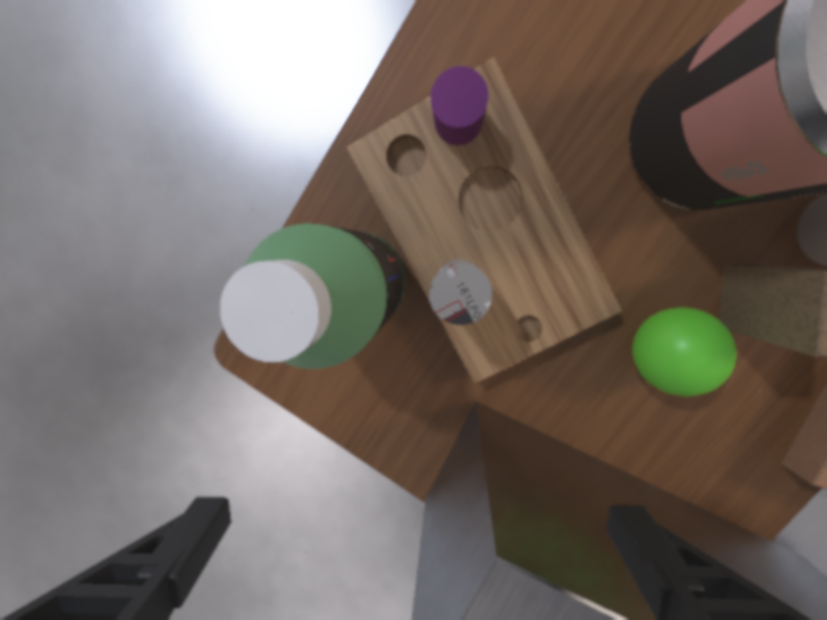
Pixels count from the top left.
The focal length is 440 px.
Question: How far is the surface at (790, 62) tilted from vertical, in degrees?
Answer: 45 deg

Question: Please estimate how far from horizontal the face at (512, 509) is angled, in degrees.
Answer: 90 deg

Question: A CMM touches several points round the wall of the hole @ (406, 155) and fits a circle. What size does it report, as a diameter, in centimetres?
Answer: 2.0 cm

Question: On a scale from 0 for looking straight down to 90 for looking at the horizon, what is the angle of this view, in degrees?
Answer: 10 deg

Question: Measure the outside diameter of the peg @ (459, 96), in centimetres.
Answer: 2.4 cm

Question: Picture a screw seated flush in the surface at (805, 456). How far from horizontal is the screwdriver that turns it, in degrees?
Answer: 0 deg

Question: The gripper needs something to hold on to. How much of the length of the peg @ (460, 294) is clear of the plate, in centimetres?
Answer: 5.5 cm

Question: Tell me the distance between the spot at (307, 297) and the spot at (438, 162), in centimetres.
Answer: 12.1 cm

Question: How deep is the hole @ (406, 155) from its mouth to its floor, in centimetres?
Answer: 1.0 cm

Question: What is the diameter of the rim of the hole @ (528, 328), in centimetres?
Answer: 1.4 cm

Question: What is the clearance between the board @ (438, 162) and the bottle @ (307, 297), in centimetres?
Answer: 0.5 cm

